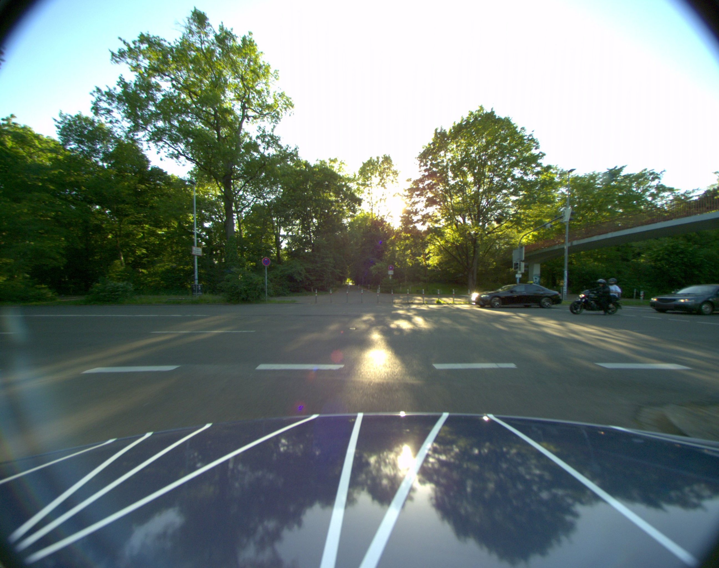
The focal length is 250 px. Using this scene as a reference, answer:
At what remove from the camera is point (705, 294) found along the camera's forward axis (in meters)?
11.4

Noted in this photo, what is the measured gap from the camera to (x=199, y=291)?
18311mm

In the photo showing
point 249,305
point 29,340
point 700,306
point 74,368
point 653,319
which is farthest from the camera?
point 249,305

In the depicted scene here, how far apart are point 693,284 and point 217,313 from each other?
36.4 meters

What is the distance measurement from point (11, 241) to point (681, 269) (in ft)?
171

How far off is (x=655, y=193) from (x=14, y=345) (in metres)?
76.1

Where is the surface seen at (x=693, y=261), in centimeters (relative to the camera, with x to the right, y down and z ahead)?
(2848, -218, 2160)

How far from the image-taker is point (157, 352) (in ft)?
19.3

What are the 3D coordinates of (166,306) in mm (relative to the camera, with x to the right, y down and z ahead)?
(-13080, 1325, 16987)

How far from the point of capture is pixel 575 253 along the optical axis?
1332 inches

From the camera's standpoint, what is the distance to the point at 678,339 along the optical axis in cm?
688

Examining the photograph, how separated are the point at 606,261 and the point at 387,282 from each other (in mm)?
29343

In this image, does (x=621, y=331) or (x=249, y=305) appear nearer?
(x=621, y=331)

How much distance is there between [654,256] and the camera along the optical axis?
2356cm

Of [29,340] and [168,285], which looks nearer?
[29,340]

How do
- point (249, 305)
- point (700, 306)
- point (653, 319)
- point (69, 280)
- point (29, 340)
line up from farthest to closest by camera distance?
point (69, 280), point (249, 305), point (700, 306), point (653, 319), point (29, 340)

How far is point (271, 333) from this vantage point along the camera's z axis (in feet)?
25.3

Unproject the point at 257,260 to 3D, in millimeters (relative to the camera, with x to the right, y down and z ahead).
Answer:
(-10526, -2669, 25644)

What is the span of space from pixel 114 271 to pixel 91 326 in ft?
71.8

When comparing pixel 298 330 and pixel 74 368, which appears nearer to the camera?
pixel 74 368

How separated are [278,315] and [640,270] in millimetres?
31811

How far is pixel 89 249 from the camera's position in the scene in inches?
1004

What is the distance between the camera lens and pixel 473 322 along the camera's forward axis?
9.29 m
